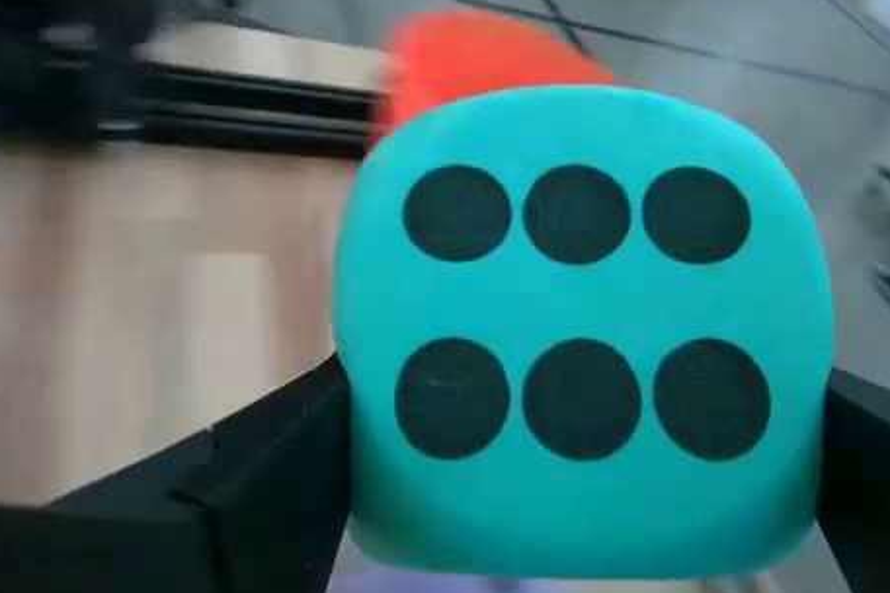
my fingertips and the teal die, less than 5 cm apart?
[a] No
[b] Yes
[b] Yes
